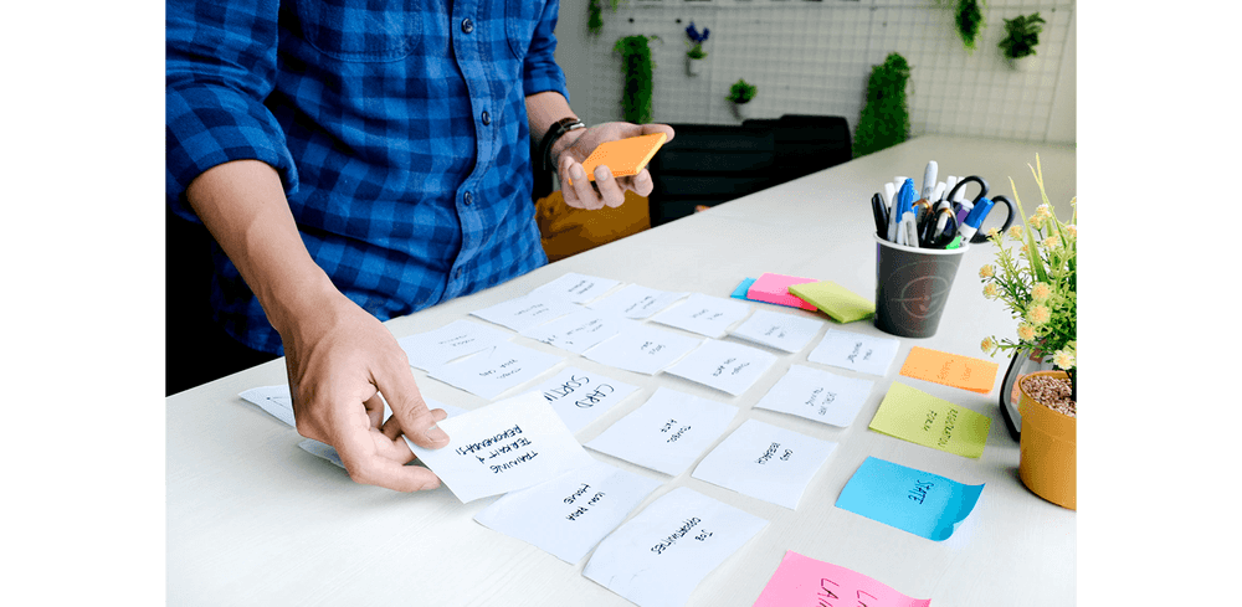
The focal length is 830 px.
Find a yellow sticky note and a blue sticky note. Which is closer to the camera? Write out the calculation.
Yellow sticky note: pixel (930, 421), depth ≈ 66.1 cm
Blue sticky note: pixel (908, 498), depth ≈ 55.8 cm
Depths: 55.8 < 66.1
Closer to the camera: blue sticky note
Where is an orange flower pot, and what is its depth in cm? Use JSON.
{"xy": [1048, 451], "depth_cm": 54.9}
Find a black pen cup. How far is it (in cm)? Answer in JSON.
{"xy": [913, 287], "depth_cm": 80.7}
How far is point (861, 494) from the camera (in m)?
0.56
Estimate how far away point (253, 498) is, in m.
0.54
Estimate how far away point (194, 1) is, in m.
0.69
